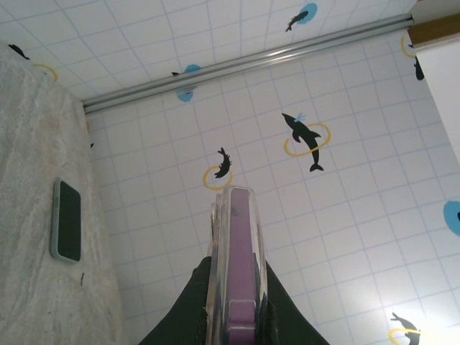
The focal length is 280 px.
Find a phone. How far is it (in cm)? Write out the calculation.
Position in the image: (66, 221)
Endpoints: (65, 182), (65, 261)
Size in the image = 261 - 182 = 79 px
Physical size ≈ 14.9 cm
Depth = focal length * physical size / size in the image = 280 * 14.9 / 79 = 52.8 cm
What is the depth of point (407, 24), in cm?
79.3
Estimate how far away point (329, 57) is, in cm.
81.1
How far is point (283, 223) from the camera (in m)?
0.75
